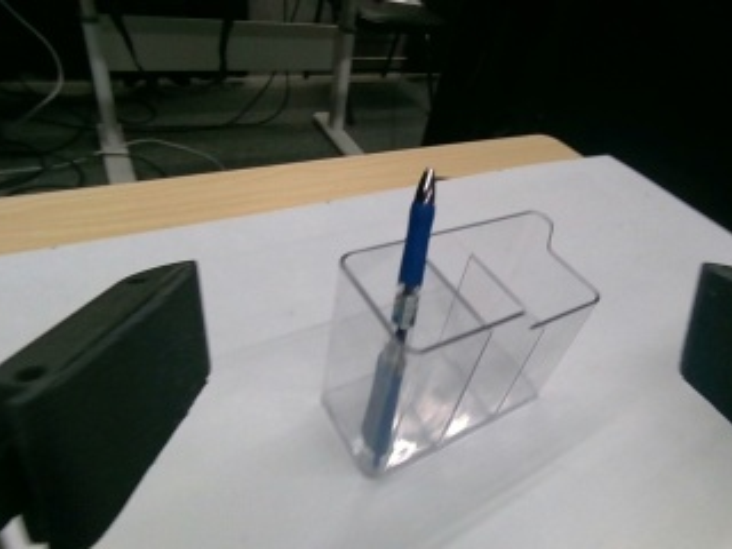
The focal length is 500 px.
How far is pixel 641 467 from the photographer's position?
0.273m

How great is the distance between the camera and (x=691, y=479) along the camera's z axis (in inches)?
10.69

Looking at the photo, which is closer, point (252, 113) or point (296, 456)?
point (296, 456)

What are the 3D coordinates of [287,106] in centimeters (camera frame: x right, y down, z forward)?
(-30.9, -67.1, 201.6)

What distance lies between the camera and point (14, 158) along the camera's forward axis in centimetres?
149.3

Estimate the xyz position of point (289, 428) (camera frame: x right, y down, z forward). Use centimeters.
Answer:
(-4.0, 8.1, 26.6)

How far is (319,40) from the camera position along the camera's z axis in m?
1.640

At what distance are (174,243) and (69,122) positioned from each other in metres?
1.608

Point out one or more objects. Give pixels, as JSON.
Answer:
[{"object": "clear plastic holder", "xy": [499, 332]}]

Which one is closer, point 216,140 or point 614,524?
point 614,524

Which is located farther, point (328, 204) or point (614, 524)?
point (328, 204)

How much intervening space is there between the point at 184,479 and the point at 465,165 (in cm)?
43.2

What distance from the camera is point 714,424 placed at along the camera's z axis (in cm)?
30.4

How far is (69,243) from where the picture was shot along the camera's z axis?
1.227 feet

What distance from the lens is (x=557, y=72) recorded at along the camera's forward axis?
108.7cm

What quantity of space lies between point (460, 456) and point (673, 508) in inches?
4.79

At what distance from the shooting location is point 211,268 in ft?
1.141
